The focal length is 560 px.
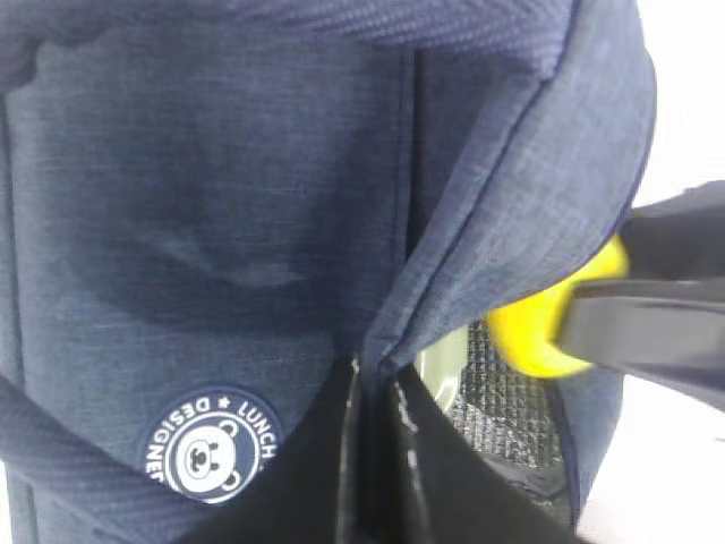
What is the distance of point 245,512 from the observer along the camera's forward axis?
0.215ft

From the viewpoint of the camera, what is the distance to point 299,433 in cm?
8.6

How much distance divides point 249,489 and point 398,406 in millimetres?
32

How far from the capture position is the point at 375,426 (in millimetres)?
102

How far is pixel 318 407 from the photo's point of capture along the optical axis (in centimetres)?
9.4

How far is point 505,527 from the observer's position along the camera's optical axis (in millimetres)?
63

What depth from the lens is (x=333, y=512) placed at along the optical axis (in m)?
0.07

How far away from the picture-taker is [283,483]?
0.07 meters

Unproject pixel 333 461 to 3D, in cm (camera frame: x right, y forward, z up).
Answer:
(-0.4, 7.8, -2.9)

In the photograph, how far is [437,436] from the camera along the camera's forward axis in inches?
3.37

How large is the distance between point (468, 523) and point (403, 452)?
2.1cm

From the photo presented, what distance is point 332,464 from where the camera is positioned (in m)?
0.08

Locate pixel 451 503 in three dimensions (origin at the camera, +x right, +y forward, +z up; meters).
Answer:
(0.011, 0.068, -0.030)

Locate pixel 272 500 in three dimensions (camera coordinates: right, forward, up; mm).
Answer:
(-11, 68, -30)
